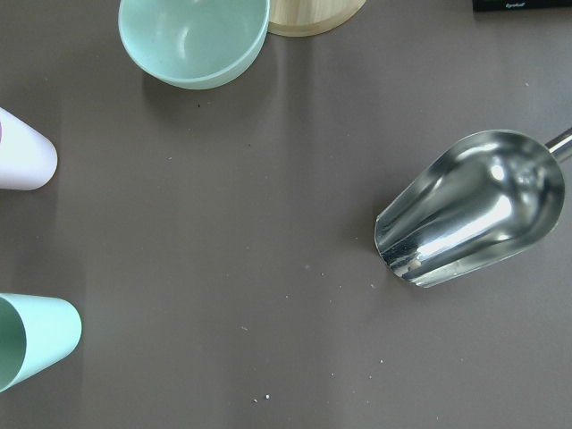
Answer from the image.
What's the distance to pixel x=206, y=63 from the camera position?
Around 40.0 cm
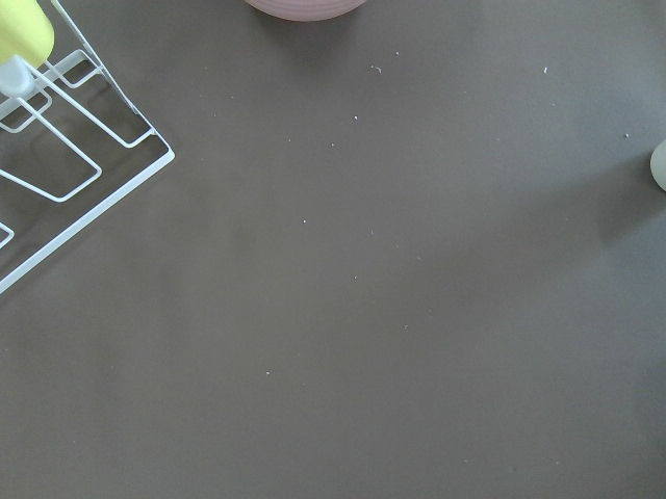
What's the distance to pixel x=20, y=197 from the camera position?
Around 41.6 cm
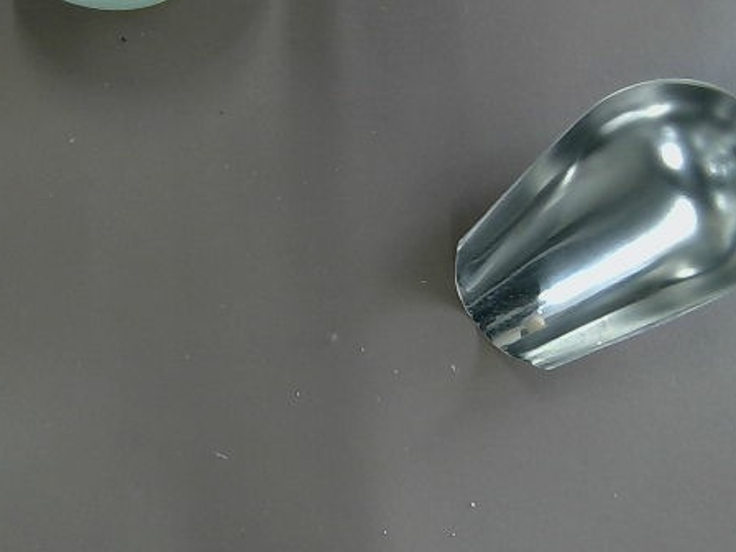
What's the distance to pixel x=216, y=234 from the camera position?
Around 37.4 cm
